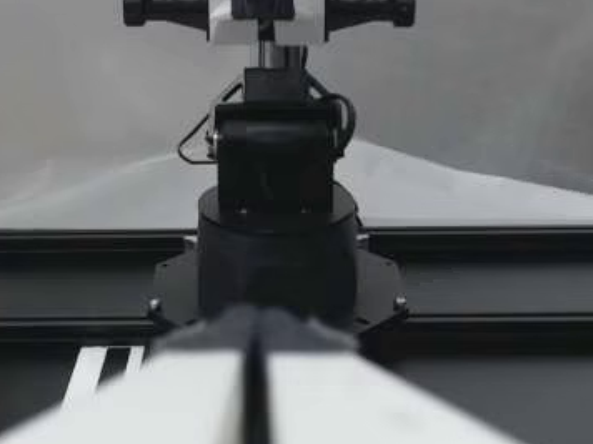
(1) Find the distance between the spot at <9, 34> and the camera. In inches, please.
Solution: From the viewpoint of this photo, the spot at <9, 34> is 43.1 inches away.
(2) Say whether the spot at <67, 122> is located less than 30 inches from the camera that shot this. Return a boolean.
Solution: false
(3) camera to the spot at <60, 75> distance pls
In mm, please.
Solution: The spot at <60, 75> sits 1113 millimeters from the camera.
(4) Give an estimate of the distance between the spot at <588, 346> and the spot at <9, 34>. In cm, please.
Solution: From the spot at <588, 346> to the spot at <9, 34> it is 66.7 centimeters.
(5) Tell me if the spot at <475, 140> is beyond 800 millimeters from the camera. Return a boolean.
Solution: true
